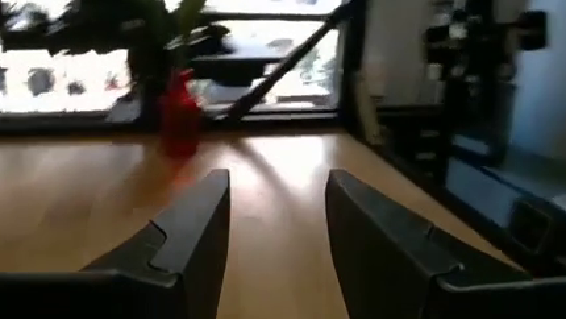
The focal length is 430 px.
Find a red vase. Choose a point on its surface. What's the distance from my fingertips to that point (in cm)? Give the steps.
Where the fingertips would meet: pixel (281, 187), depth ~ 11.0 cm
Red vase: pixel (179, 121), depth ~ 66.2 cm
Ahead = object depth - fingertip depth = 66.2 - 11.0 = 55.2 cm
Right of the fingertips ~ -10.7 cm
Down from the fingertips ~ -0.4 cm
Straight-line distance = sqrt(ahead**2 + right**2 + down**2) = sqrt(55.2**2 + (-10.7)**2 + (-0.4)**2) = 56.2 cm
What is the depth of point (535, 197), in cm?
237.5
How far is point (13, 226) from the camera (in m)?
0.45
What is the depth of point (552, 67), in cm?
277.4
